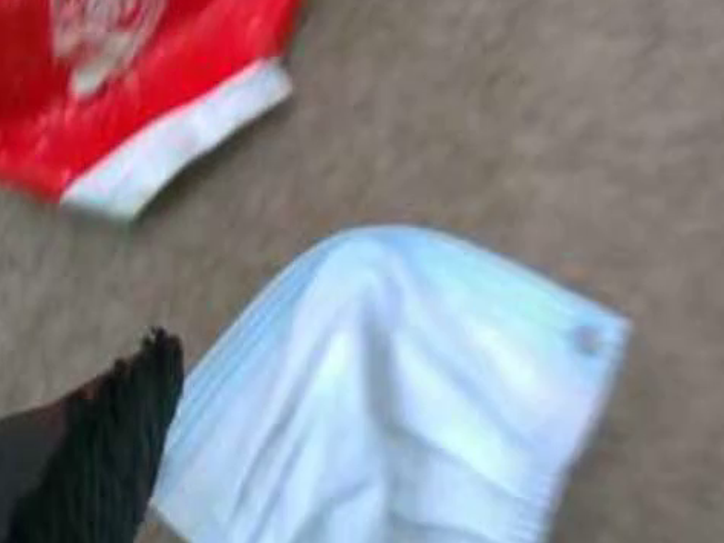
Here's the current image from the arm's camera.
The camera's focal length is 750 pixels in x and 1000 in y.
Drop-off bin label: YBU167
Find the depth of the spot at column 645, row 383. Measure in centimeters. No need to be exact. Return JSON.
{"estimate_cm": 20}
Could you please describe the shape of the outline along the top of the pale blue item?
Its top forms a rounded, curved peak that slopes down on both sides.
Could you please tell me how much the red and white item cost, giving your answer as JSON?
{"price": null, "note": "The price cannot be told from the photo."}
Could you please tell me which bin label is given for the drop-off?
YBU167
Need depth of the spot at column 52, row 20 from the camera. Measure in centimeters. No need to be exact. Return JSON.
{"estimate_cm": 26}
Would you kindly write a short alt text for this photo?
A blurry close-up of a pale blue pleated face mask and a red and white packet on a brownish surface.
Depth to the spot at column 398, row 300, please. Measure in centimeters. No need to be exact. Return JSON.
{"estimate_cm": 21}
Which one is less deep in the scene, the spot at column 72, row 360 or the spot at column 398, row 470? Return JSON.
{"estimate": "spot at column 398, row 470"}
